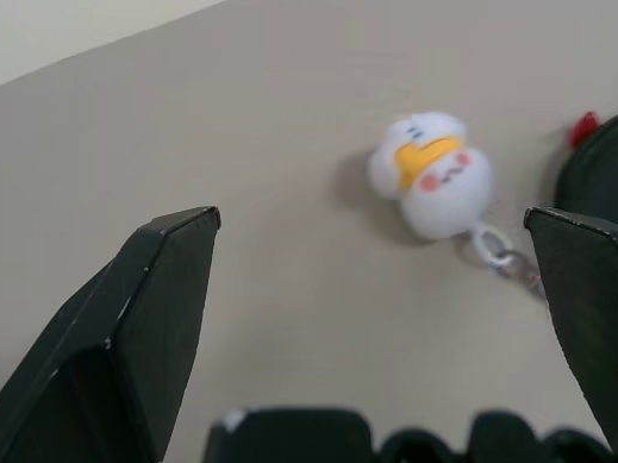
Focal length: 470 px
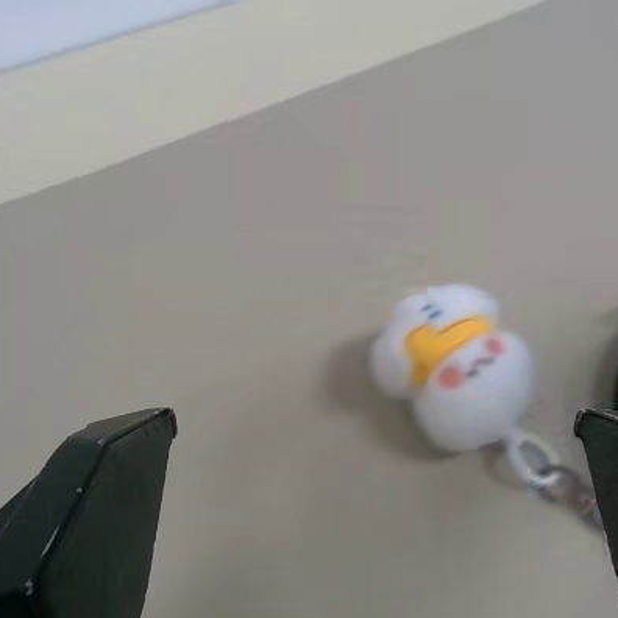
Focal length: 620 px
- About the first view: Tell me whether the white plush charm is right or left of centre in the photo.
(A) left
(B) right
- (B) right
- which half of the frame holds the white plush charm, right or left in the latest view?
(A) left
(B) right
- (B) right
